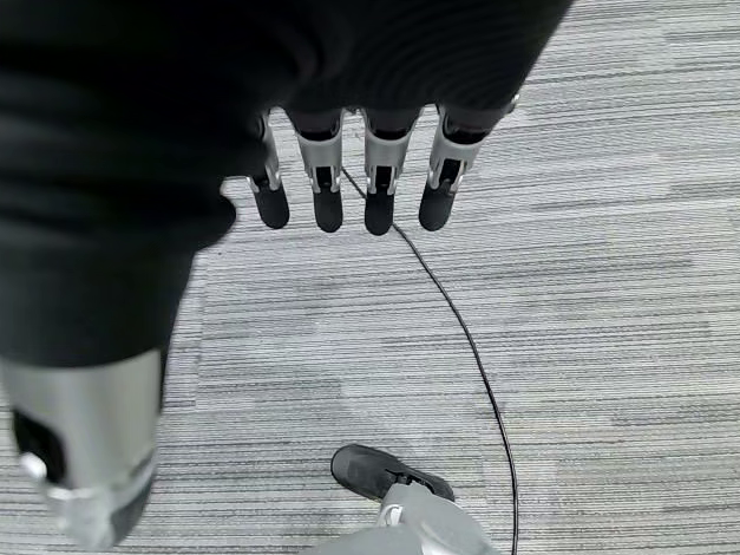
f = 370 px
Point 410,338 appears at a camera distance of 630 mm.
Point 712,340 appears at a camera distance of 613 mm.
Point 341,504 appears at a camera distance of 562 mm.
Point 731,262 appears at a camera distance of 645 mm.
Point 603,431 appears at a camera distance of 584 mm.
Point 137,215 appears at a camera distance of 76 mm.
